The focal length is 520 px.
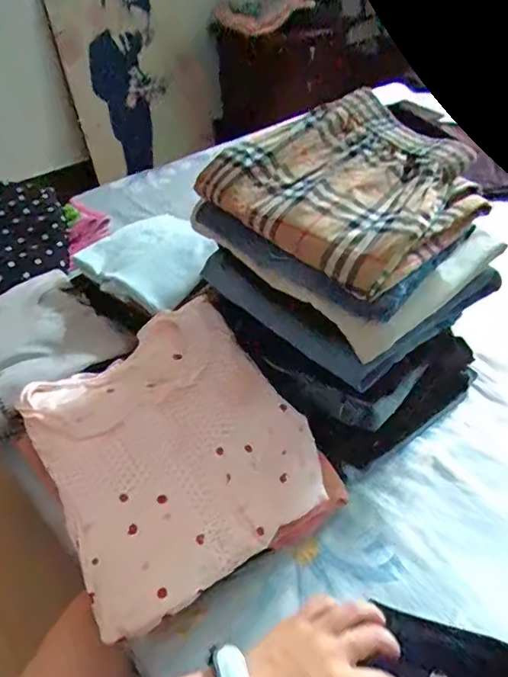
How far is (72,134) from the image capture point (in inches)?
80.59

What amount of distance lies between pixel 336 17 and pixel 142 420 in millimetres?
2046

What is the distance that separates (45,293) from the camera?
0.74 meters

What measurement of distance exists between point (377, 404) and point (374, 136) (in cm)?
28.4

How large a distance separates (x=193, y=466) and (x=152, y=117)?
6.889 ft

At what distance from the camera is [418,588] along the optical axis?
49.1 centimetres

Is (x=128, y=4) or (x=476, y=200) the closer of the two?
(x=476, y=200)

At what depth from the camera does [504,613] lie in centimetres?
47.2

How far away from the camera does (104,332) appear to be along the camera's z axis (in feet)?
2.30

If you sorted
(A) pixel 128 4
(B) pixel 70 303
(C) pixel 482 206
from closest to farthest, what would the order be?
(C) pixel 482 206 → (B) pixel 70 303 → (A) pixel 128 4

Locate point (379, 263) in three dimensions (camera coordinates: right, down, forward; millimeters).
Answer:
(105, -63, 436)

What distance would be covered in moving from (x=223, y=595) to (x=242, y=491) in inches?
3.94

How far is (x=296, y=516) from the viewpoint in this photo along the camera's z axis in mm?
496

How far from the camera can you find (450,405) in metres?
0.65

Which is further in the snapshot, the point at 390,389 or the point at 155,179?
the point at 155,179

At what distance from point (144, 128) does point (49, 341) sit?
186.0 centimetres

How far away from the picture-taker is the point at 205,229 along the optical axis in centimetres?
55.9

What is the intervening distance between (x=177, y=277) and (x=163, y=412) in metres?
0.21

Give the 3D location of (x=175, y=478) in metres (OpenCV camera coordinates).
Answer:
(-0.078, 0.138, 0.515)

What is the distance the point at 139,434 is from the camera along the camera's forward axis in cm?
55.5

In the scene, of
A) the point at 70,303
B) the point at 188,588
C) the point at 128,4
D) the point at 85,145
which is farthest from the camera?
the point at 85,145

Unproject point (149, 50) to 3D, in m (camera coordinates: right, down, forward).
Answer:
(-0.420, -1.162, 2.111)

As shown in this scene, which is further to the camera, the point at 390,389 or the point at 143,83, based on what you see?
the point at 143,83
